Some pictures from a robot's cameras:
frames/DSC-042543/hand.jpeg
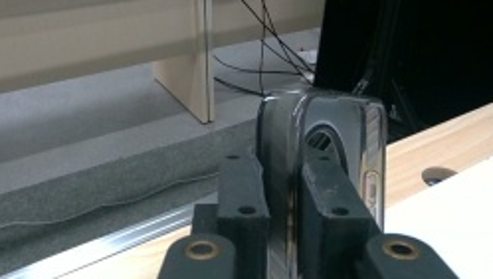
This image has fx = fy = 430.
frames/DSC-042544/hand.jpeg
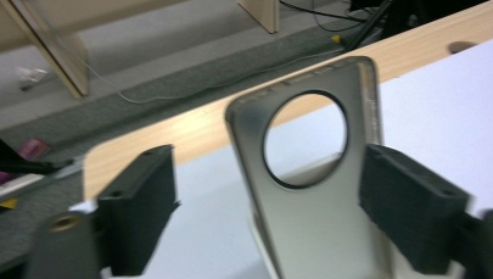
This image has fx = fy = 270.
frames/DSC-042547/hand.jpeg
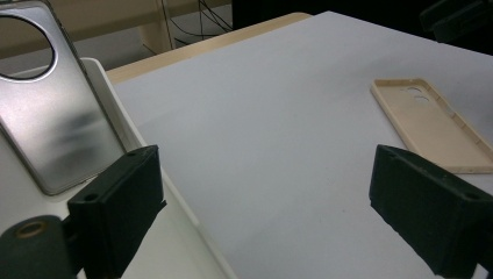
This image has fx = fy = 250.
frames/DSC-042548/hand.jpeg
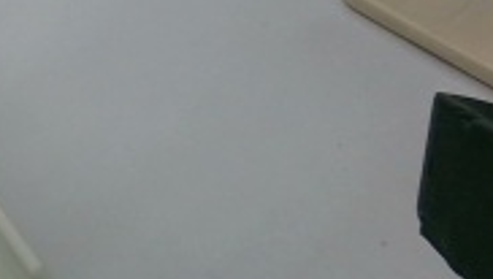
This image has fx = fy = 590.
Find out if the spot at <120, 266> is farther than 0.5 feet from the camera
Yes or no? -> yes
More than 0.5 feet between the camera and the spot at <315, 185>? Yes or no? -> yes
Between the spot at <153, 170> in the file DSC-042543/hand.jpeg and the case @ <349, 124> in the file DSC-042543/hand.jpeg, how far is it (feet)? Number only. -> 5.0
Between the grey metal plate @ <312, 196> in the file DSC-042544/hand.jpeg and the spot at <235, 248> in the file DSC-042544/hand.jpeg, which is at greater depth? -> spot at <235, 248> in the file DSC-042544/hand.jpeg
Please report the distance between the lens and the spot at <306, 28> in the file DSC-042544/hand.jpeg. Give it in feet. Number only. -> 5.5
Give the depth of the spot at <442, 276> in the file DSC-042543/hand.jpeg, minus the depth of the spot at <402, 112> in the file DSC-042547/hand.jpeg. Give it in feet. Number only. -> -0.9
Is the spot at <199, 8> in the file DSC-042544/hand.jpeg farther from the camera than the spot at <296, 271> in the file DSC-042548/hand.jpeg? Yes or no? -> yes
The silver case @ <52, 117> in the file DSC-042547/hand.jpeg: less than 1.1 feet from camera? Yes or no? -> yes
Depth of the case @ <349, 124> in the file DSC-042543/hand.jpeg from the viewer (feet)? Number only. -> 0.4
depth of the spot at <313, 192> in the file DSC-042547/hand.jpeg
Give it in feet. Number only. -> 0.8
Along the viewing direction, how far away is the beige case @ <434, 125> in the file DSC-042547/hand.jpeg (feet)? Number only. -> 1.0
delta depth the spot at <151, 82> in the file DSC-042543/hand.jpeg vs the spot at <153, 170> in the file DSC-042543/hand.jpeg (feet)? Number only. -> 2.0
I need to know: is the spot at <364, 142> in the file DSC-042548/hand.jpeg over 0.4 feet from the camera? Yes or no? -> yes
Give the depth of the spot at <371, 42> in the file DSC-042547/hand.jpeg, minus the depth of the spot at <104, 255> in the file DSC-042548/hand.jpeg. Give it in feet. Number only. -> 0.9
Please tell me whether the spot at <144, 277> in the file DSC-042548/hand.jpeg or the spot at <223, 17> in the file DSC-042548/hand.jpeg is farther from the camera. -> spot at <223, 17> in the file DSC-042548/hand.jpeg
